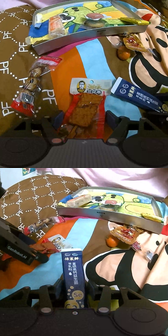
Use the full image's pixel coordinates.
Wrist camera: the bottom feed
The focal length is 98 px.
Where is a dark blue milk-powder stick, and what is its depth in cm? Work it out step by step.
Location: (74, 273)
Opposite edges: (63, 279), (84, 277)
Apparent span = √((84 − 63)² + (279 − 277)²) = 21 px
Physical span ≈ 2.9 cm
Distance = focal length × physical span ÷ apparent span = 98 × 2.9 ÷ 21 = 13.5 cm
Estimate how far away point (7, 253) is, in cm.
11.7
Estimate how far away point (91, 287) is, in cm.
11.0
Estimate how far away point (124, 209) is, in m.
0.278
